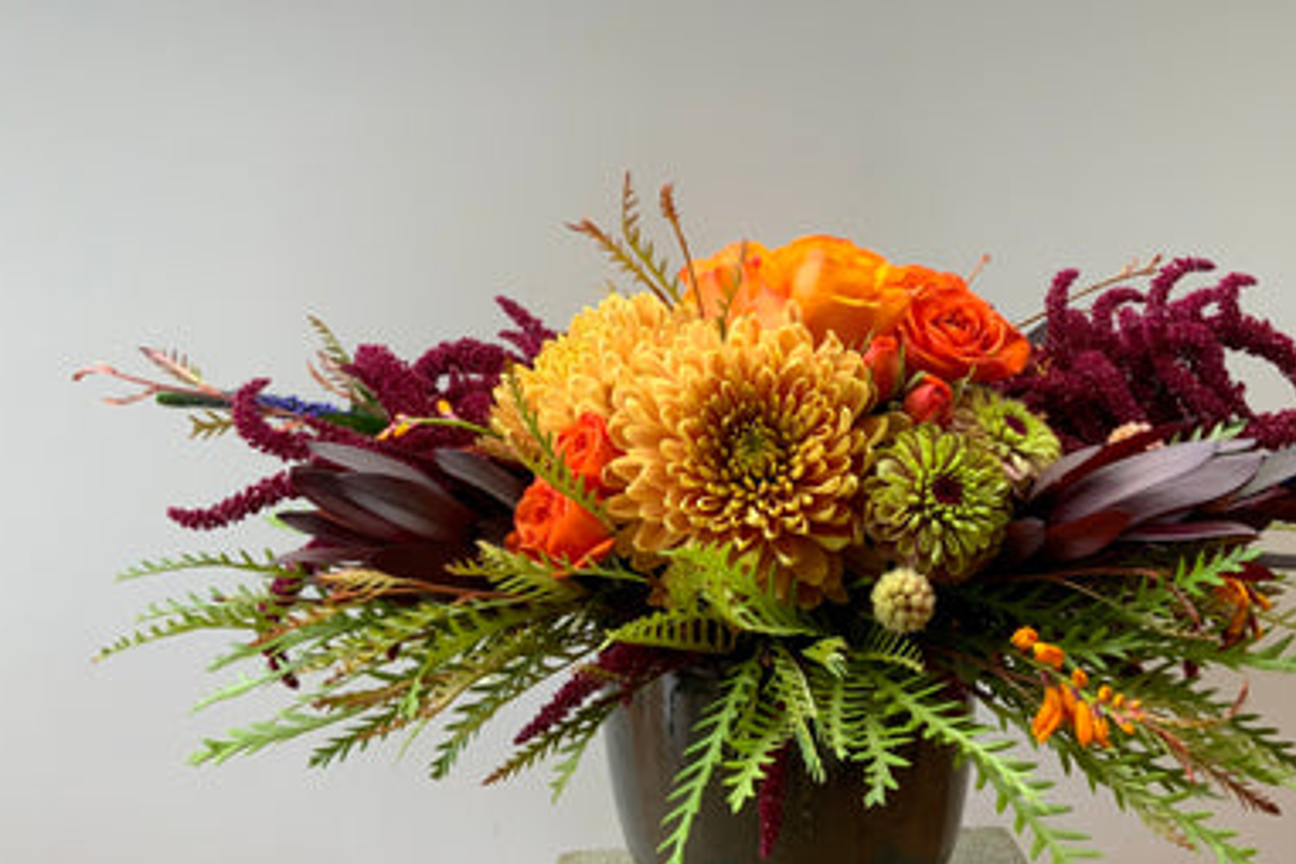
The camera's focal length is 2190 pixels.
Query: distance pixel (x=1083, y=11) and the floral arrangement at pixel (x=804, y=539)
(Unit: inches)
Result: 23.2in.
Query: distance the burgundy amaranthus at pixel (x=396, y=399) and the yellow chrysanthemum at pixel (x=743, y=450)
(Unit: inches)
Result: 6.6in.
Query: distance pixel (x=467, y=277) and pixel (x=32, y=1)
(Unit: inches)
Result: 11.7in.
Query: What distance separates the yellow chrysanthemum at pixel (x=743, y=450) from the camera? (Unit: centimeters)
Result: 87.5cm.
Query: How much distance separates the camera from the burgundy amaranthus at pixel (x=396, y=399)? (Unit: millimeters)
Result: 945mm.
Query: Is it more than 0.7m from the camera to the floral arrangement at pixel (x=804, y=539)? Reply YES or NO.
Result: YES.
